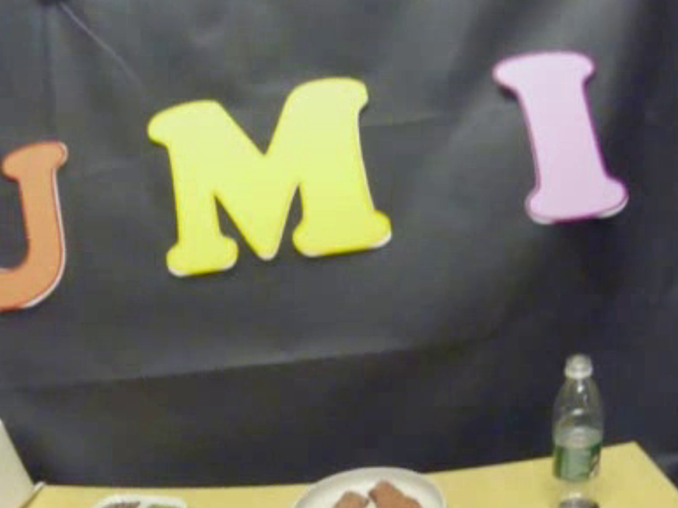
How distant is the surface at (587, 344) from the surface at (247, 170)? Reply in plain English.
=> I get 62.9 centimetres.
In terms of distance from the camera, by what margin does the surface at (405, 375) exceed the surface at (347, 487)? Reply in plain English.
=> Estimated 13.2 centimetres.
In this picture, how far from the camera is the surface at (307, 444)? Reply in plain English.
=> Maybe 86.0 centimetres.
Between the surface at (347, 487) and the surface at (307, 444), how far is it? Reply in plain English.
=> My estimate is 15.5 centimetres.
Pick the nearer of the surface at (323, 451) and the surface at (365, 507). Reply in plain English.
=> The surface at (365, 507) is closer to the camera.
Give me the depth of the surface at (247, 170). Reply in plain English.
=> Looks like 87.7 centimetres.
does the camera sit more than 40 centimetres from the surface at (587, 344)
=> yes
